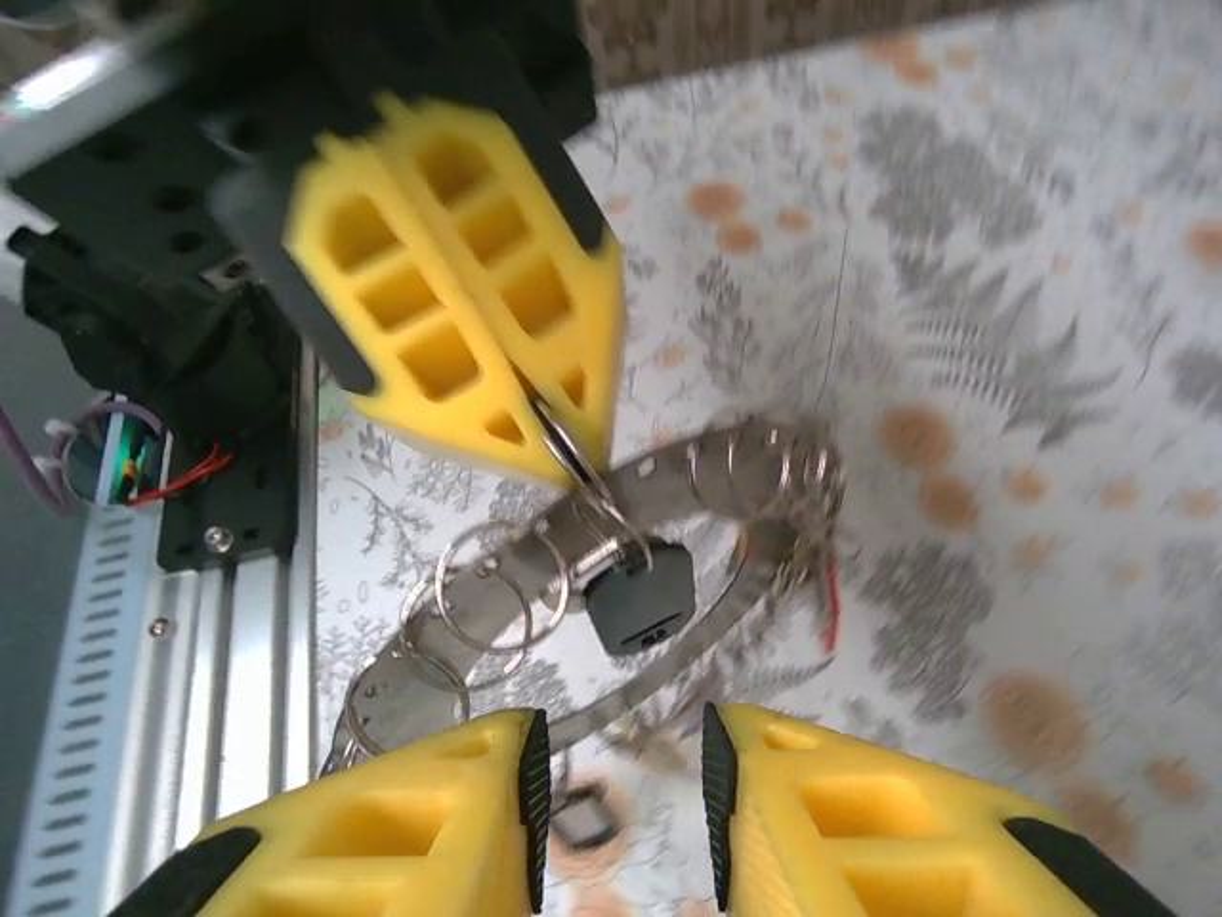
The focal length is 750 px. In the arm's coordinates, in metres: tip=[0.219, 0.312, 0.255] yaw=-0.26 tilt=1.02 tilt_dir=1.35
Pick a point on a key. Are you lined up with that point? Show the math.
Key: at (640, 597)
Spot straight below the gripper: (668, 876)
Offset right in the image ≈ 0.001 m
Offset up in the image ≈ 0.031 m
Image right, in the arm's axes = (cos(yaw), sin(yaw)) = (cos(-0.26), sin(-0.26)) = (0.966, -0.257)
Image up, in the arm's axes = (-sin(yaw), cos(yaw)) = (0.257, 0.966)
Move = offset right × image right + offset up × image up = 0.001 × (0.966, -0.257) + 0.031 × (0.257, 0.966) = (0.009, 0.030) m
Target = tip + move = (0.219, 0.312) + (0.009, 0.030) = (0.228, 0.342) m
Length of the move = √(0.009² + 0.030²) = 0.031 m
Lined up (within 0.02 m)? 0.031 ≥ 0.02, so no
